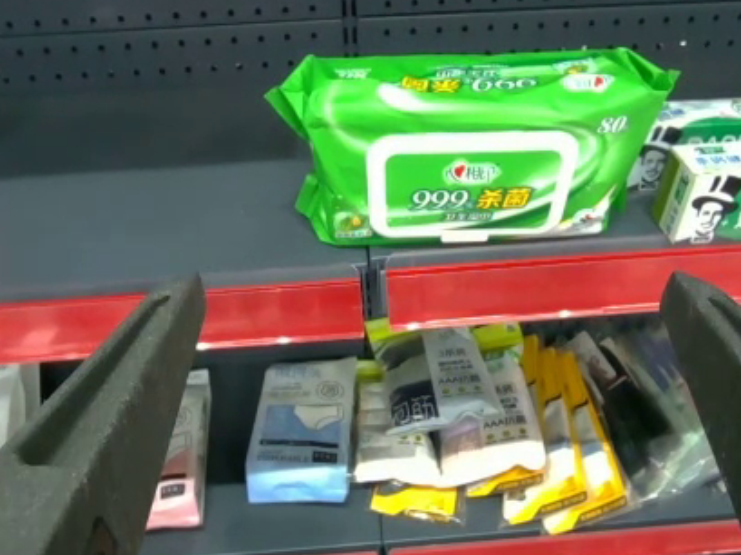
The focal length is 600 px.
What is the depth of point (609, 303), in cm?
31.5
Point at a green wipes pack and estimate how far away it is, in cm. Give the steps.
Pixel: (477, 147)
Edge pixels: (312, 151), (641, 143)
Size in the image = √((641 - 312)² + (151 - 143)²) = 329 px
Actual size ≈ 15.4 cm
Distance from the camera = focal length · actual size / size in the image = 600 · 15.4 / 329 = 28.1 cm
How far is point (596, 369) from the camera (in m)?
0.753
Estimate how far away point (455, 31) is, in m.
0.512
